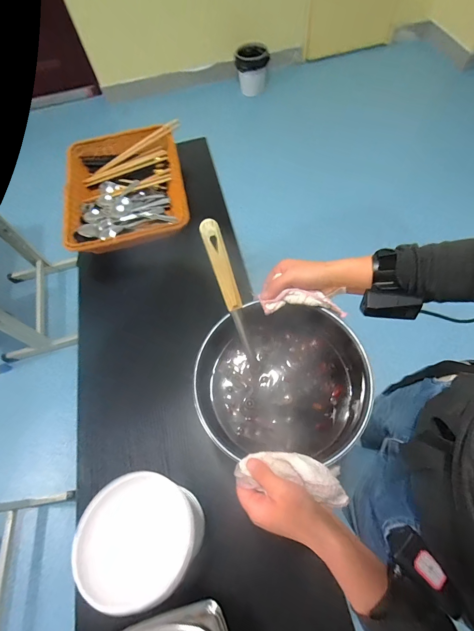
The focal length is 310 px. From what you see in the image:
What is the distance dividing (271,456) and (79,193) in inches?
33.47

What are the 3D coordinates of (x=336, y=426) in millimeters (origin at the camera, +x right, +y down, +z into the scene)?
(142, 158, 437)

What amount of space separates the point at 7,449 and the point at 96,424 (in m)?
1.208

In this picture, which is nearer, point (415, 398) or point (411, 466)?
point (411, 466)

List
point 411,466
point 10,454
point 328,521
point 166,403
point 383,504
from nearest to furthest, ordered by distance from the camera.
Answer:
point 328,521 → point 411,466 → point 383,504 → point 166,403 → point 10,454

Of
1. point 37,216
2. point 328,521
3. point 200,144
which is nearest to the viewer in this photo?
point 328,521

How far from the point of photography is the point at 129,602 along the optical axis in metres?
0.284

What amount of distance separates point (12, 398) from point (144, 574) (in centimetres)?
161.1

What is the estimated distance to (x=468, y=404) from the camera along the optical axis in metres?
0.356

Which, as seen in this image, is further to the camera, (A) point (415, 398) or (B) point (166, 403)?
(B) point (166, 403)

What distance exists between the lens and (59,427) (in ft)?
4.628

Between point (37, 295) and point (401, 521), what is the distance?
200.1cm

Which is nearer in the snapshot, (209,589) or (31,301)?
(209,589)

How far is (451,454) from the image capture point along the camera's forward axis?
335 mm

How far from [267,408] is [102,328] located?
0.427 meters

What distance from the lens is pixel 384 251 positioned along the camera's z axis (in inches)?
16.17

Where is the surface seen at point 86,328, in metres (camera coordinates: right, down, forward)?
(-0.334, 0.030, 0.685)

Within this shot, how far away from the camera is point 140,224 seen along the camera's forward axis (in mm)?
776

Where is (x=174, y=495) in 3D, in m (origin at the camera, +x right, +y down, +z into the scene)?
(-0.070, 0.203, 0.346)

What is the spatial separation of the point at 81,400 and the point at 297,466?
483 mm

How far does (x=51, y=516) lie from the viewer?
124.4cm

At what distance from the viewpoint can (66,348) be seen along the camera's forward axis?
5.122ft

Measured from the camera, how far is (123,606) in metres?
0.282
